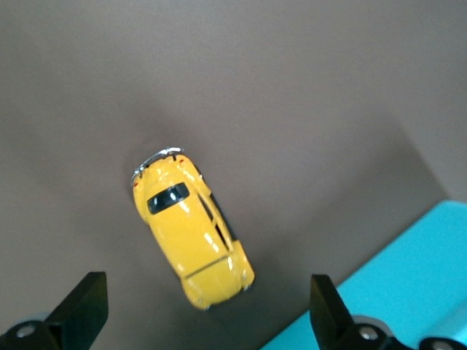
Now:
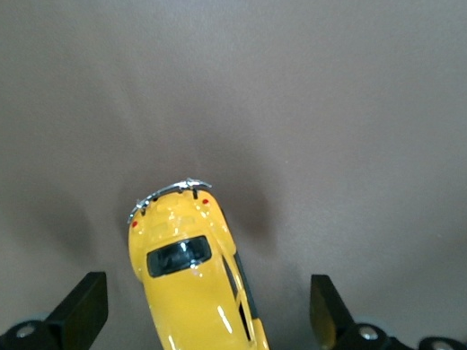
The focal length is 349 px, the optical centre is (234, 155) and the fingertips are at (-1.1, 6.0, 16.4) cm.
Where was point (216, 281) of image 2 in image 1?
[195, 210]
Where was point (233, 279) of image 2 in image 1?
[209, 209]
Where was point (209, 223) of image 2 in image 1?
[186, 174]
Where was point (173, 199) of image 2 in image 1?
[159, 163]
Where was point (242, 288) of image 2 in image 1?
[217, 216]
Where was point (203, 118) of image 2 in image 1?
[170, 103]
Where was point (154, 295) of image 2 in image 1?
[155, 226]
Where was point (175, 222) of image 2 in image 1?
[162, 177]
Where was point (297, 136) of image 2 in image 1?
[241, 105]
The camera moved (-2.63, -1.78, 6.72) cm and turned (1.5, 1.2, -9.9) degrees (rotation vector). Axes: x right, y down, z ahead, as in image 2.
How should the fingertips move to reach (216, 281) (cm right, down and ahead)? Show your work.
In image 1: (195, 210)
Lens distortion: small
With the camera's turn undone = (195, 210) rotated by (-1.5, -1.2, 9.9) degrees = (178, 211)
Shift in y = 211 - 281 = -70 px
Pixels from centre = 211 - 155 = 56 px
Depth = (focal length × move down - pixels from centre × move ahead) / shift = (349 × (-1.78) - 56 × 6.72) / (-70) = (-621.22 - 376.32) / (-70) = -997.54 / (-70) = 14.3 cm
Right of the camera = (x - centre x) × depth / focal length = (216 - 234) × 14.3 / 349 = -0.7 cm
Down from the camera = (y - centre y) × depth / focal length = (281 - 155) × 14.3 / 349 = 5.2 cm
From the fingertips = (right, down, depth) - fingertips = (-0.7, 5.2, 14.3) - (-1.1, 6.0, 16.4) = (0.4, -0.8, -2.1) cm
Between the fingers? maybe
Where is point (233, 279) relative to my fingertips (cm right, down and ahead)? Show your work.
In image 1: (209, 209)
Lens distortion: small
With the camera's turn undone = (209, 209) rotated by (-1.5, -1.2, 9.9) degrees = (192, 213)
Shift in y = 213 - 279 = -66 px
Pixels from centre = 213 - 155 = 58 px
Depth = (focal length × move down - pixels from centre × move ahead) / shift = (349 × (-1.78) - 58 × 6.72) / (-66) = (-621.22 - 389.76) / (-66) = -1010.98 / (-66) = 15.3 cm
Right of the camera = (x - centre x) × depth / focal length = (233 - 234) × 15.3 / 349 = 0.0 cm
Down from the camera = (y - centre y) × depth / focal length = (279 - 155) × 15.3 / 349 = 5.4 cm
From the fingertips = (right, down, depth) - fingertips = (0.0, 5.4, 15.3) - (-1.1, 6.0, 16.4) = (1.1, -0.6, -1.1) cm
Between the fingers? yes
